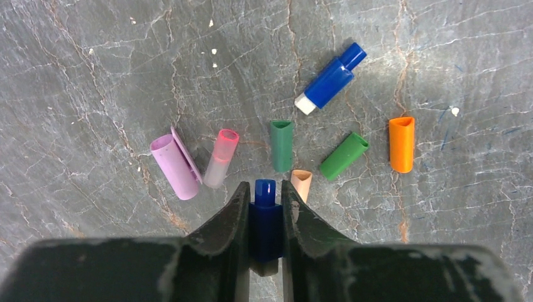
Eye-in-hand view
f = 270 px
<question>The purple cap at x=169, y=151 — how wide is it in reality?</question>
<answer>18mm</answer>
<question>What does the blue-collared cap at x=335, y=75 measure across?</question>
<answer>13mm</answer>
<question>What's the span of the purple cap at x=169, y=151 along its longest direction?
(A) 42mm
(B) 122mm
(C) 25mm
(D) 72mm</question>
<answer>(A)</answer>
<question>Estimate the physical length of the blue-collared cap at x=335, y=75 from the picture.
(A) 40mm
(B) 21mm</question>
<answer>(A)</answer>
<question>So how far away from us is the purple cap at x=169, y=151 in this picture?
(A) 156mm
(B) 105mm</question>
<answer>(A)</answer>
